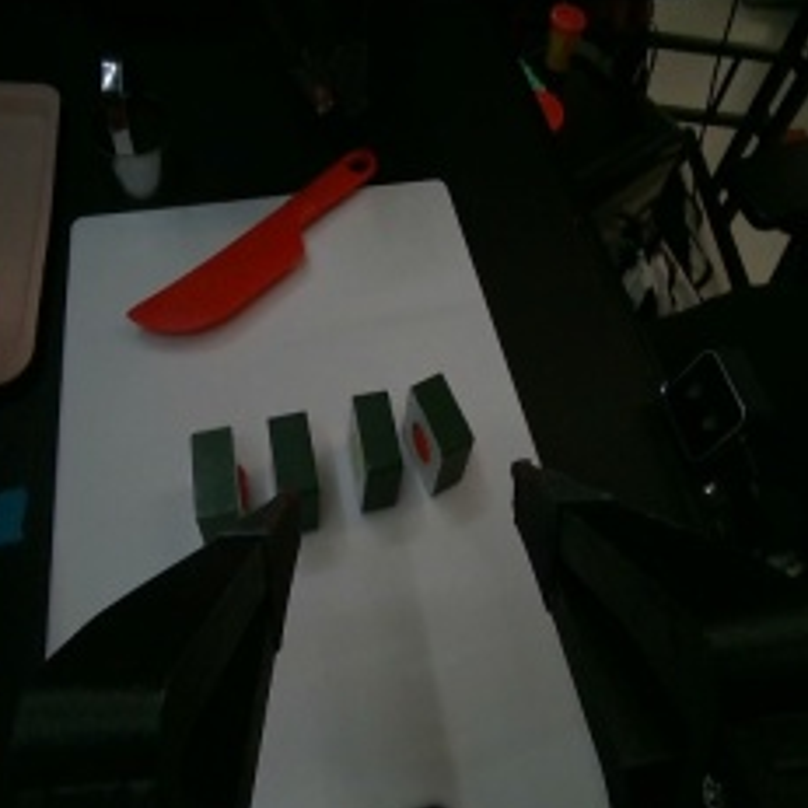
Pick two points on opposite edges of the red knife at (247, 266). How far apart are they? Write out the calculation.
Physical size ~ 19.7 cm
Opposite edges: (154, 333), (375, 174)
Size in the image = sqrt((375 - 154)**2 + (333 - 174)**2) = 272 px
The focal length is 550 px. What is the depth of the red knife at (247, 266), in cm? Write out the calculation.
Distance from the camera = focal length * physical size / size in the image = 550 * 19.7 / 272 = 39.8 cm
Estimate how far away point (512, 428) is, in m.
0.35
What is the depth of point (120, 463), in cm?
30.2
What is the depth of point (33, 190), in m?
0.38
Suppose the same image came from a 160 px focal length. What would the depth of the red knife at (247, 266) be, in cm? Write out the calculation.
Distance from the camera = focal length * physical size / size in the image = 160 * 19.7 / 272 = 11.6 cm
